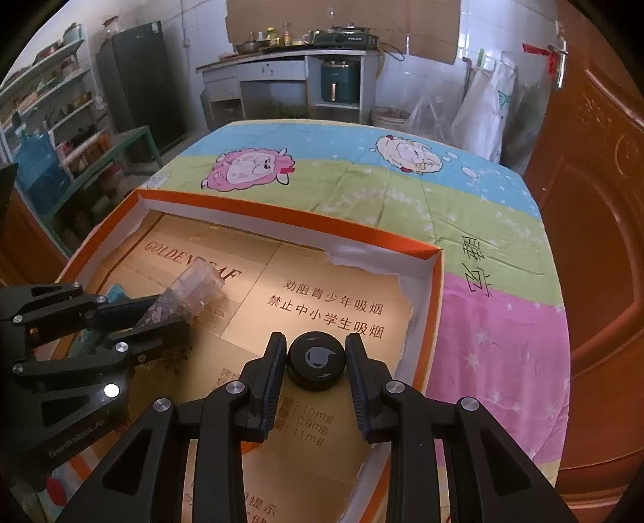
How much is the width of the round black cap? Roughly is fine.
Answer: ~3 cm
